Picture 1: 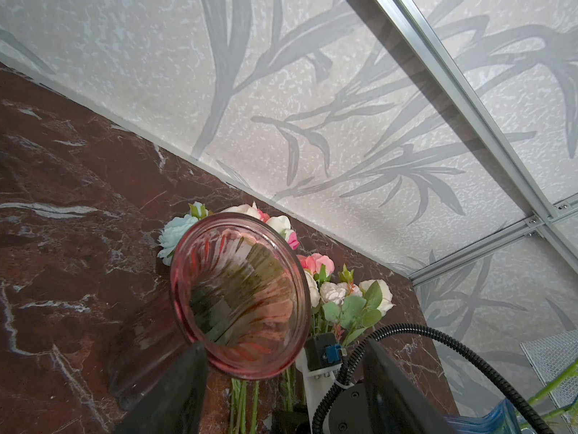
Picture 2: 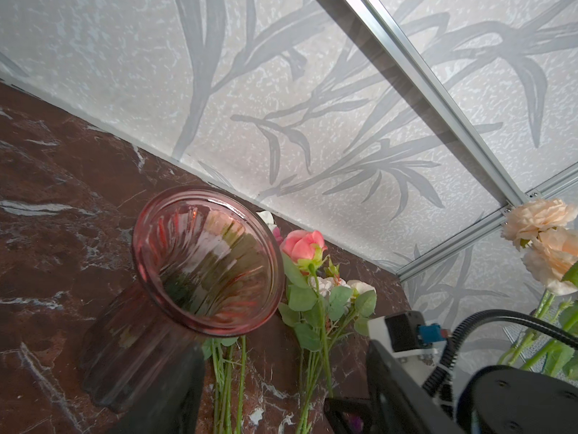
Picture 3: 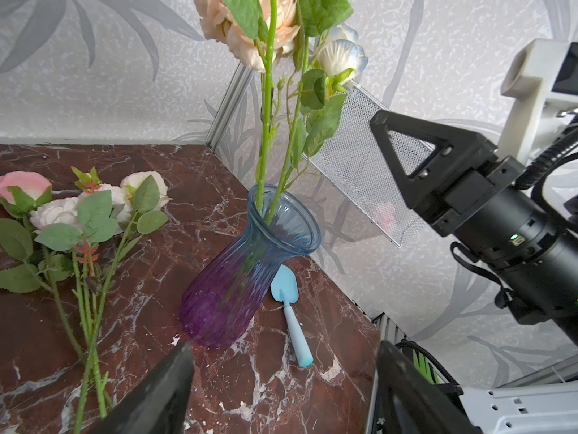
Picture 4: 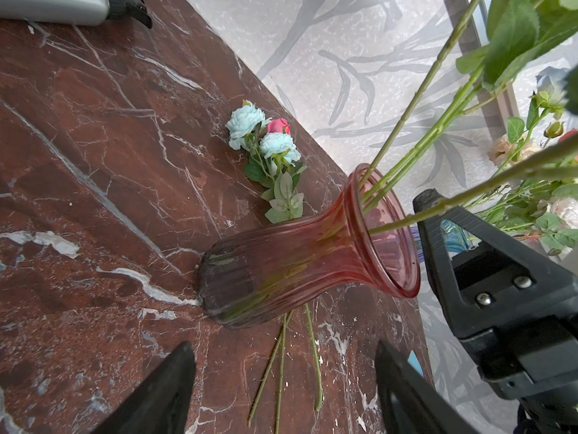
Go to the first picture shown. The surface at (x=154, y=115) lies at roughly 45 centimetres from the camera.
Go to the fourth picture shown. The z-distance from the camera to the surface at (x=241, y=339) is 30 centimetres.
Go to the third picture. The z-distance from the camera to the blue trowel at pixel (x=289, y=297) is 51 centimetres.
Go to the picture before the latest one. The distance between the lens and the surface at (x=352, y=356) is 52 centimetres.
